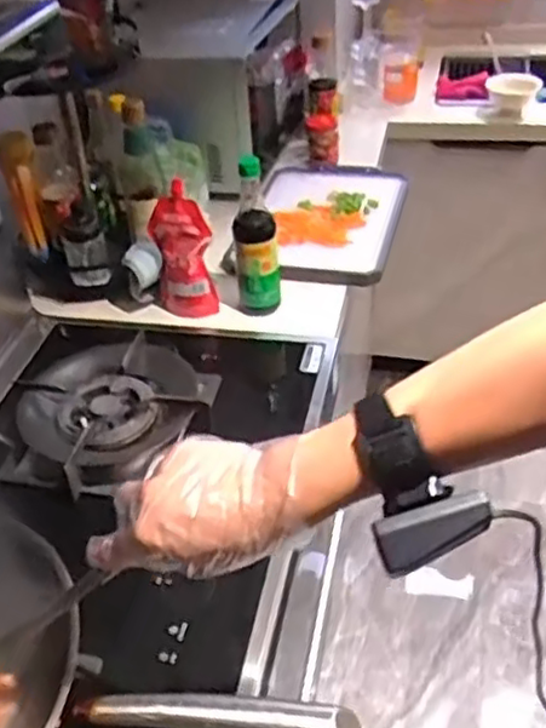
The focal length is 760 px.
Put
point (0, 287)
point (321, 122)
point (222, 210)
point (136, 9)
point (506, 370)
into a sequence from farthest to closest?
point (136, 9), point (321, 122), point (222, 210), point (0, 287), point (506, 370)

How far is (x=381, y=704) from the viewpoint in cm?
159.9

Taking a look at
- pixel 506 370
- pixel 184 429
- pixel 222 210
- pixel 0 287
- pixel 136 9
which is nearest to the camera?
pixel 506 370

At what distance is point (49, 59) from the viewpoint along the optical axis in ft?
3.552

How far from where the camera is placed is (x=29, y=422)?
38.30 inches

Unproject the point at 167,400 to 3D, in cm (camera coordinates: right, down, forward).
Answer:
(-13.6, 4.7, 98.3)

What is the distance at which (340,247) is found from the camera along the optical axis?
1.351 meters

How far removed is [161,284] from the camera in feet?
4.111

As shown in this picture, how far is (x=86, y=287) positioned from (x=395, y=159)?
957 millimetres

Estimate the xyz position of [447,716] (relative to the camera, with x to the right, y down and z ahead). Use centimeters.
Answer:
(36.1, 73.0, 160.9)

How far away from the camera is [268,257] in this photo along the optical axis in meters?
1.186

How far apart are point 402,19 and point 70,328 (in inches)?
55.02

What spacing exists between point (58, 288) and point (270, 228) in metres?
0.400

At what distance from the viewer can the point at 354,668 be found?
166.1 centimetres

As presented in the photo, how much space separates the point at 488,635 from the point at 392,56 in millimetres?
1460

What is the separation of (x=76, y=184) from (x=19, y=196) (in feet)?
0.310

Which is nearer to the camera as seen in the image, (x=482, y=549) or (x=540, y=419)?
(x=540, y=419)

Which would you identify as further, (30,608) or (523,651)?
(523,651)

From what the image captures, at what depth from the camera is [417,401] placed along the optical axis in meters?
0.446

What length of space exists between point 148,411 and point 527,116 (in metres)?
1.273

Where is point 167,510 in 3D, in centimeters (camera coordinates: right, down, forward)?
(-6.7, 9.2, 48.2)

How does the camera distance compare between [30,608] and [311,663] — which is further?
[311,663]

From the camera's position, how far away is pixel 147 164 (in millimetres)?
1334
